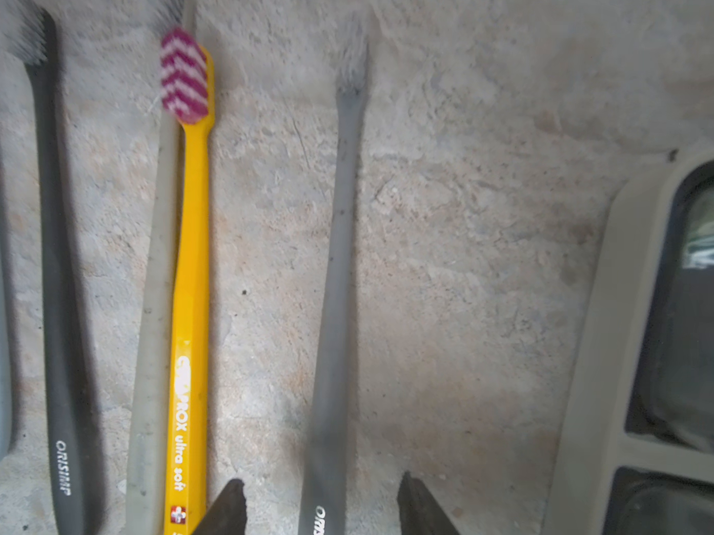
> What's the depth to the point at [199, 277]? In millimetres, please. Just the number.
114
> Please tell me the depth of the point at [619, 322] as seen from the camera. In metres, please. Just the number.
0.106
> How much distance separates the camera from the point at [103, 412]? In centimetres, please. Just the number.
11.8
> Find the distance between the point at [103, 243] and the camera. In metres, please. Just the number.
0.123
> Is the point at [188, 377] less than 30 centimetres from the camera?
Yes
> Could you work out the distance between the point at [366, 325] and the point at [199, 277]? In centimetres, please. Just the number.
6.0
